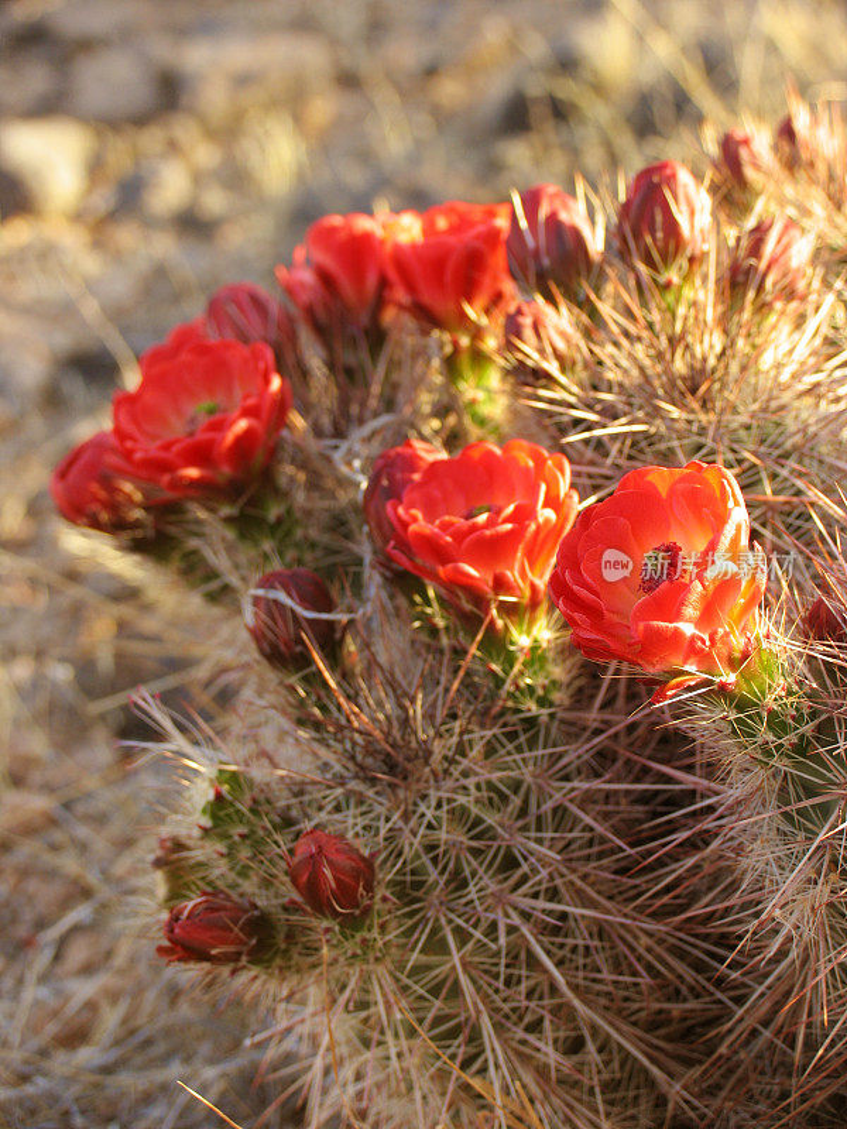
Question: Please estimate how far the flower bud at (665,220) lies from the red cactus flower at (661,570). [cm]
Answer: 13.2

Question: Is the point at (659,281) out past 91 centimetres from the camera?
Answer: nope

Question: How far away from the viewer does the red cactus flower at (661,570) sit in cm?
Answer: 35.2

